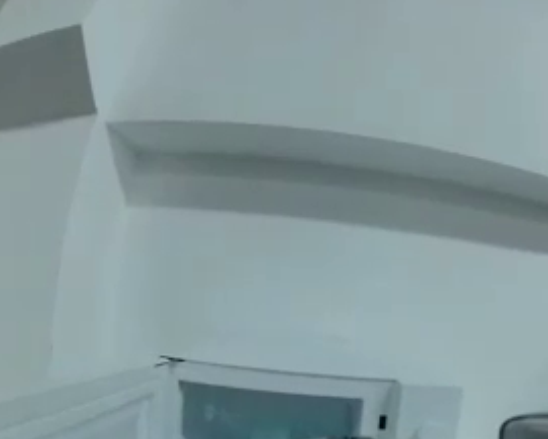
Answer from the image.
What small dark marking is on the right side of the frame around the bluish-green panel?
A small black rectangle
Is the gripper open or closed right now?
Can't tell from this view
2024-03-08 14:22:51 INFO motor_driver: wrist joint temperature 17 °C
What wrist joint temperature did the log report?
17 °C
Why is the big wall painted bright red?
The wall isn't red; it's a pale whitish colour.
What's the as-the-crow-flies distance from pixel [461, 114] to the spot near [279, 419]? Answer in cm.
Roughly 74.5cm
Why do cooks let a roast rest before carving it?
Resting helps the meat hold on to its juices when it's cut.
Tell me if pixel [390, 289] is nearer to the camera than 30cm.
No
How far does the camera sit from the spot near [279, 419]? Answer in cm.
Roughly 42.7cm
